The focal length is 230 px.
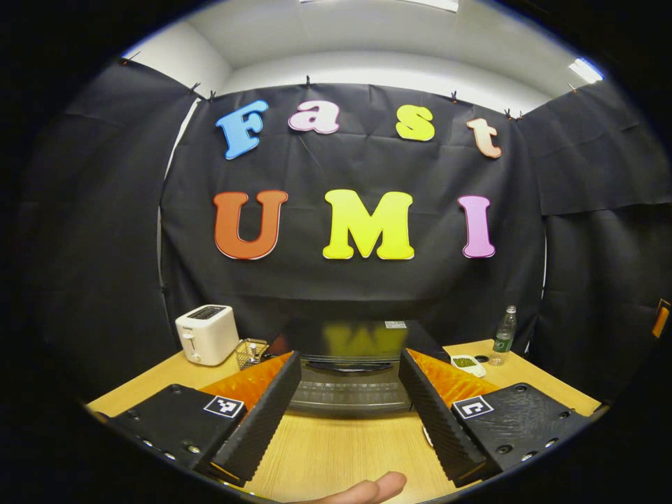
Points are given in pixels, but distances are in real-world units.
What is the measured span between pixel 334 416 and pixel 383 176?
0.890 m

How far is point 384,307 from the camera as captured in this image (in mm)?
769

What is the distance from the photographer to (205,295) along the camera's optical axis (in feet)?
2.598

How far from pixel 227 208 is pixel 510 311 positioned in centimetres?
105.9

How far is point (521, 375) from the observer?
1.172ft

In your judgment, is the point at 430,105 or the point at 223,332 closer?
the point at 223,332

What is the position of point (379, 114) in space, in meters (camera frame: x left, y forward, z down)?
(-0.184, 0.834, -0.723)

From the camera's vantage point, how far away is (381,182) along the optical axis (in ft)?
2.692

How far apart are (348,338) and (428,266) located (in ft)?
1.637

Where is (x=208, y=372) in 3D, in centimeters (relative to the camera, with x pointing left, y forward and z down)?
(36.8, 46.7, 37.5)

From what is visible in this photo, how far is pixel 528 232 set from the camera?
0.736 meters

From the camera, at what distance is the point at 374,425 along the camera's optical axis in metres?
0.312

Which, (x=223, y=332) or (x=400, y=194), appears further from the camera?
(x=400, y=194)

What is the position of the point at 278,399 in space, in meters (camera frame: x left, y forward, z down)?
(0.034, 0.093, 0.090)

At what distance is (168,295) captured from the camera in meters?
0.772

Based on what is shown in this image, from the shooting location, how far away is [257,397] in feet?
0.269

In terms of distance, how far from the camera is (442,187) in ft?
2.632

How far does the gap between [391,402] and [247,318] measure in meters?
0.644

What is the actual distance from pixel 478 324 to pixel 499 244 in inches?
15.64

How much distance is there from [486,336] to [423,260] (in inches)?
19.99
